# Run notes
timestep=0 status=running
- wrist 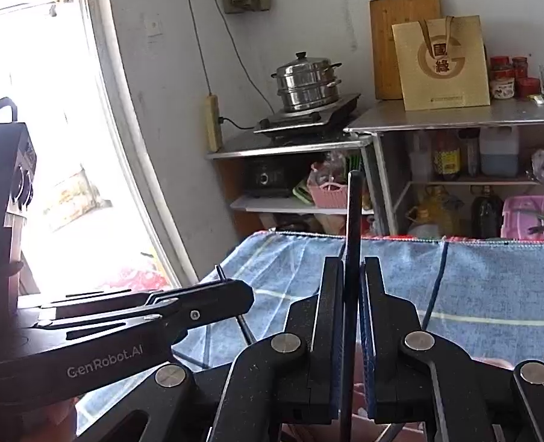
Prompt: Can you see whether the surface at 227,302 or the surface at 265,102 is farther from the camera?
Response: the surface at 265,102

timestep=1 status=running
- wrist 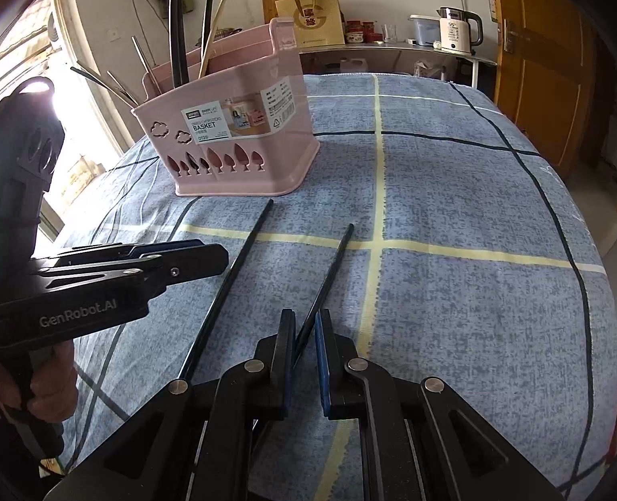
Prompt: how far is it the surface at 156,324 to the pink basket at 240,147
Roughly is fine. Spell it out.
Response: fifteen centimetres

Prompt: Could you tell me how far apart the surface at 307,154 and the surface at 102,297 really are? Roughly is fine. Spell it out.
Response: twenty centimetres

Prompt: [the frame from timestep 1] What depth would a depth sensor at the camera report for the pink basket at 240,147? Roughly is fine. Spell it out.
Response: eighteen centimetres

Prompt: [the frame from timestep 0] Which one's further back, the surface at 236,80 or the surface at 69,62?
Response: the surface at 69,62

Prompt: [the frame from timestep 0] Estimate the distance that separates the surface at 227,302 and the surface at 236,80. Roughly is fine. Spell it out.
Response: one hundred sixty-one centimetres

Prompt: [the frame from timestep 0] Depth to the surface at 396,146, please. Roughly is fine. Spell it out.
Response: one hundred thirty-four centimetres

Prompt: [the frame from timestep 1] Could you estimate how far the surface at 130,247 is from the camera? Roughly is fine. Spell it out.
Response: thirteen centimetres

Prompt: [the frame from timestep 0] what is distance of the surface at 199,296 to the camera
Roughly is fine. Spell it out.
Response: eighteen centimetres

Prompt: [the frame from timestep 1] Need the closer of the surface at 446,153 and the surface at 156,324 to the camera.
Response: the surface at 156,324

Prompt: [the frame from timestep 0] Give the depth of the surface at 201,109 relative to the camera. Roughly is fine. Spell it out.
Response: one hundred fifty-one centimetres

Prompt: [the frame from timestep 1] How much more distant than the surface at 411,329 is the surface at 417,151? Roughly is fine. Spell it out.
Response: nine centimetres

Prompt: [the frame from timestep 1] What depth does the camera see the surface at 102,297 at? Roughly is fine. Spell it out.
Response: six centimetres

